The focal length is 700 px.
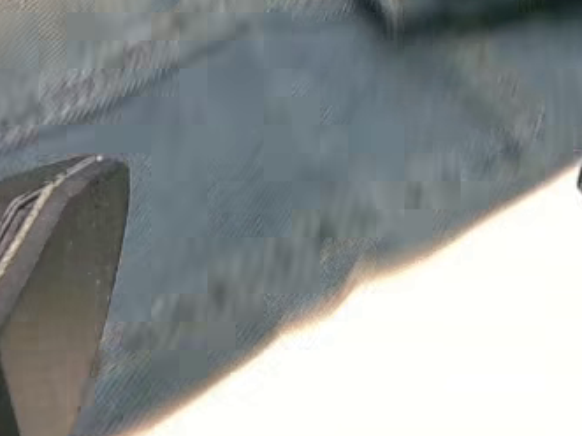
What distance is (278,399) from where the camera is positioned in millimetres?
185

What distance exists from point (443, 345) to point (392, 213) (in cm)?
3.8

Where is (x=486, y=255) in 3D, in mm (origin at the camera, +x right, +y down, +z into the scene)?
(56, 11, 200)

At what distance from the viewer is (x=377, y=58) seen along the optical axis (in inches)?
7.97

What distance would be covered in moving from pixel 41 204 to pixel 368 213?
126mm

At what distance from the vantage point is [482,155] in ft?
0.66

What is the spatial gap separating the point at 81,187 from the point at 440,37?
0.15 m

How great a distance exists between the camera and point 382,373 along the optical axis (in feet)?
0.62

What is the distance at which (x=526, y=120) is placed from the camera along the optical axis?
0.20m

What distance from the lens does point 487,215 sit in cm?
20.0

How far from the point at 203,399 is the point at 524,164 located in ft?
0.37

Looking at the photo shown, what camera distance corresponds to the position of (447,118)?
0.20m

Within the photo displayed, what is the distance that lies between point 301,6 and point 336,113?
3.5 centimetres

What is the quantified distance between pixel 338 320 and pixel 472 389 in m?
0.04

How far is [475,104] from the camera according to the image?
203 millimetres

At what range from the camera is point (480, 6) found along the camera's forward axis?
0.20 meters

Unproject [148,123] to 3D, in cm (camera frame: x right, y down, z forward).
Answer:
(-3.9, -2.6, 18.9)

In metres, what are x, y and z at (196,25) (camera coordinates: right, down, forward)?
(-0.027, -0.055, 0.196)
